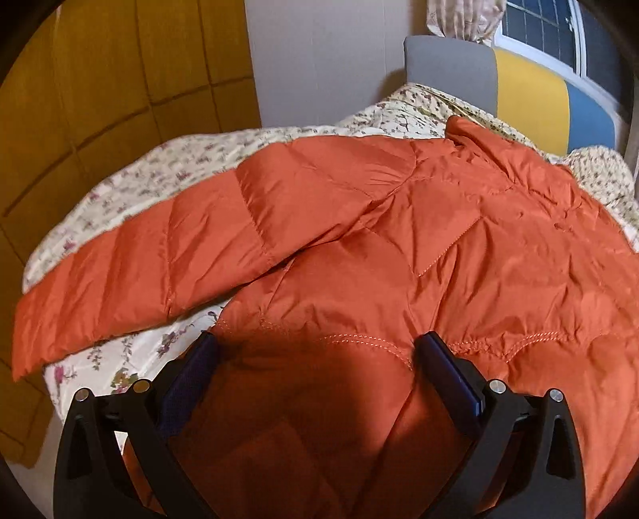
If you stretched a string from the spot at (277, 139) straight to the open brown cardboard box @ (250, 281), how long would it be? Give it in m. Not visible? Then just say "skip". skip
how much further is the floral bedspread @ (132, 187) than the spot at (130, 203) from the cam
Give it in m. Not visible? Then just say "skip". 0.050 meters
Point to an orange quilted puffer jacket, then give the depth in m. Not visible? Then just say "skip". (399, 247), 0.125 meters
